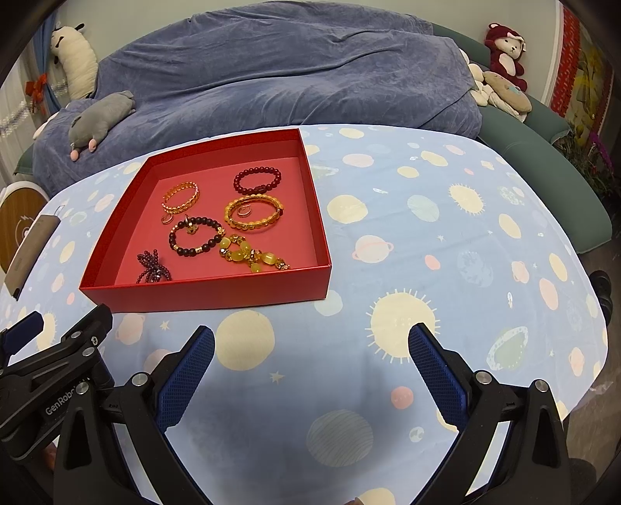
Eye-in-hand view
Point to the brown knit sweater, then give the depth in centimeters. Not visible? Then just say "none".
none
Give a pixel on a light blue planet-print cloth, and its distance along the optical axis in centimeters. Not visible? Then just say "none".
(446, 241), 25cm
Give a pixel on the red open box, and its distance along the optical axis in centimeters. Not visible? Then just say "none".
(205, 293), 18cm
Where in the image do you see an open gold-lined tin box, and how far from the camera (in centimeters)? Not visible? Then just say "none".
none
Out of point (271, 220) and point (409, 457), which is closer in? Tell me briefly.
In the depth comparison of point (271, 220) and point (409, 457), the closer one is point (409, 457).
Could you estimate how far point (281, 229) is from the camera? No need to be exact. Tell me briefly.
The distance between the lens and point (281, 229) is 25cm.
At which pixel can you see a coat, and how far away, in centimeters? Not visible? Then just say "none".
none
